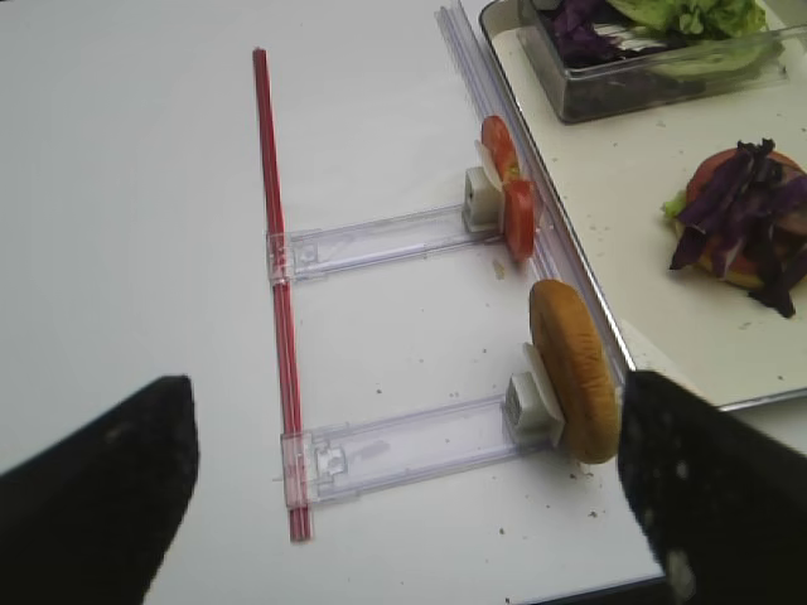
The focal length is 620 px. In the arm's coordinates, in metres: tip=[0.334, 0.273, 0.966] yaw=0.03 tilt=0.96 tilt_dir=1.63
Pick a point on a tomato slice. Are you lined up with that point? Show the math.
Tomato slice: pixel (497, 139)
Where the gripper would land if lowered vertically: (422, 576)
Error right in the picture ≈ 0.052 m
Error up in the picture ≈ 0.230 m
Picture right, in the arm's axes = (cos(yaw), sin(yaw)) = (cos(0.03), sin(0.03)) = (1.000, 0.030)
Picture up, in the arm's axes = (-sin(yaw), cos(yaw)) = (-0.030, 1.000)
Move = error right × picture right + error up × picture up = 0.052 × (1.000, 0.030) + 0.230 × (-0.030, 1.000) = (0.045, 0.232) m
Target = tip + move = (0.334, 0.273) + (0.045, 0.232) = (0.379, 0.505) m
Distance to move = √(0.045² + 0.232²) = 0.236 m
Lined up (within 0.02 m)? 0.236 ≥ 0.02, so no
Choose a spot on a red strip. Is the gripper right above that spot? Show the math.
Red strip: pixel (281, 293)
Where the gripper would land if lowered vertically: (422, 576)
Error right in the picture ≈ -0.085 m
Error up in the picture ≈ 0.164 m
Picture right, in the arm's axes = (cos(yaw), sin(yaw)) = (cos(0.03), sin(0.03)) = (1.000, 0.030)
Picture up, in the arm's axes = (-sin(yaw), cos(yaw)) = (-0.030, 1.000)
Move = error right × picture right + error up × picture up = -0.085 × (1.000, 0.030) + 0.164 × (-0.030, 1.000) = (-0.090, 0.161) m
Target = tip + move = (0.334, 0.273) + (-0.090, 0.161) = (0.244, 0.434) m
Distance to move = √((-0.090)² + 0.161²) = 0.184 m
Lined up (within 0.02 m)? 0.184 ≥ 0.02, so no
